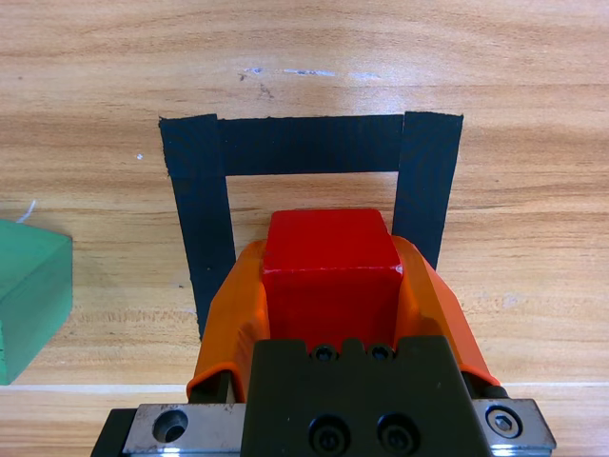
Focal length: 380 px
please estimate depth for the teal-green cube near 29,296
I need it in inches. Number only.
5.0
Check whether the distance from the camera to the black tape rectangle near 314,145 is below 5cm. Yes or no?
no
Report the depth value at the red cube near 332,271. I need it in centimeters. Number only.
11.0
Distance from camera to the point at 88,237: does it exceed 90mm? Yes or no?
yes
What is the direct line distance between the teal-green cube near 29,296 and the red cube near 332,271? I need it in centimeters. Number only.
10.5
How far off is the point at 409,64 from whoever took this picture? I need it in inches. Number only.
4.6
